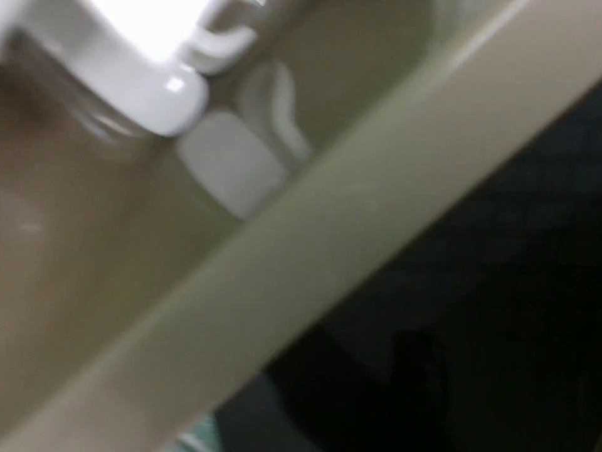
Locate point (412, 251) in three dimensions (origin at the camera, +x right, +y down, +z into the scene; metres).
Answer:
(0.032, 0.007, 0.159)

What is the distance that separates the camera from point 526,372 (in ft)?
0.554

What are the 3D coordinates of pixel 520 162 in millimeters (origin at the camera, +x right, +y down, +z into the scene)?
(60, -17, 152)

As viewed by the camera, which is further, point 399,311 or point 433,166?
point 399,311

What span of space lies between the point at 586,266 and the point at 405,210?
0.119 m

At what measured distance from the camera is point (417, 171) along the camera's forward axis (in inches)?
2.48

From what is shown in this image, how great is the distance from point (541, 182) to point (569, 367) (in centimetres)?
5.9

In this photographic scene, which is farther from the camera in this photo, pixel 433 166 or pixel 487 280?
pixel 487 280

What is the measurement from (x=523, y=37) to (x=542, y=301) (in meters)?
0.121

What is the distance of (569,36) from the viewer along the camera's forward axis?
0.195ft

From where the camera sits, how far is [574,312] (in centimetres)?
16.3

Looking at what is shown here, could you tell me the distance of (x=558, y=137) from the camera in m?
0.150

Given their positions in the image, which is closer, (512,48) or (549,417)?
(512,48)

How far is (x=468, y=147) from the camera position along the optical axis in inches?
2.45

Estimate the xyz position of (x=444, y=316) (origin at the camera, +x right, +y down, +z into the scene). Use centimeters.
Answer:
(4.2, 2.7, 16.4)

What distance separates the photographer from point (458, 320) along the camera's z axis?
0.165 m

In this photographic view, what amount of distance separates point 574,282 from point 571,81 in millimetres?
116

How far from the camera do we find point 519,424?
174mm

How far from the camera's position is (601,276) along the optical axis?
0.160 metres

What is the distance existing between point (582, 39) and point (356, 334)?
0.112m
